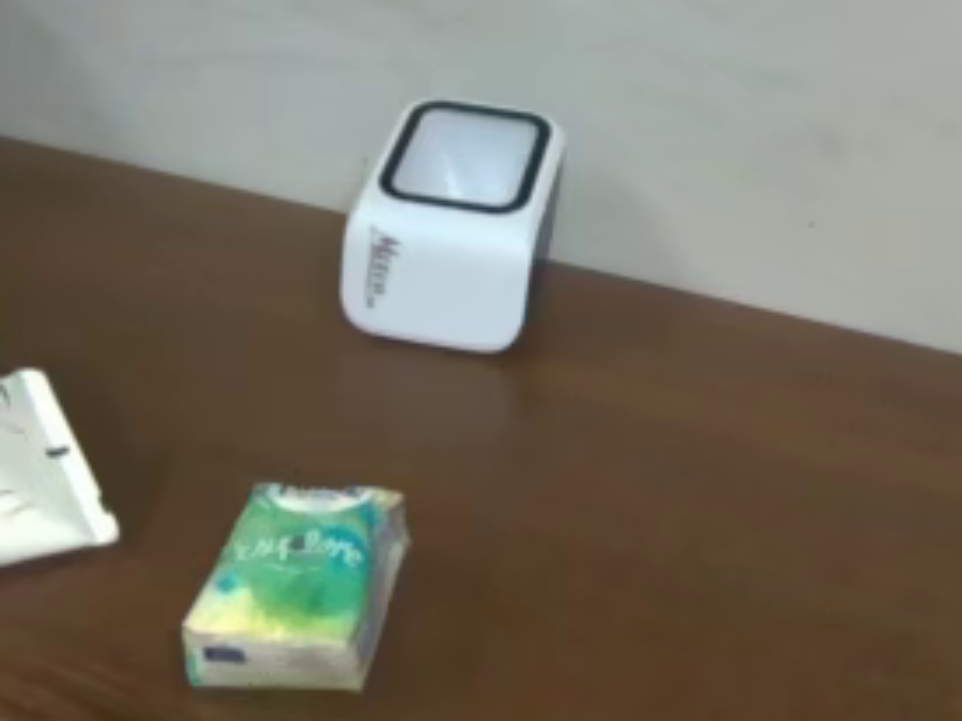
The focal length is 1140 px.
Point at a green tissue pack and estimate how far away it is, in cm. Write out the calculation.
Pixel: (292, 603)
Opposite edges: (209, 583), (391, 590)
Apparent size = sqrt((391 - 209)^2 + (590 - 583)^2) = 182 px
Actual size ≈ 5.5 cm
Distance from the camera = focal length * actual size / apparent size = 1140 * 5.5 / 182 = 34.5 cm
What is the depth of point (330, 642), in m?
0.33
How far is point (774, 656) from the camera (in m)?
0.38
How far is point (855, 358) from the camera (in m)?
0.60
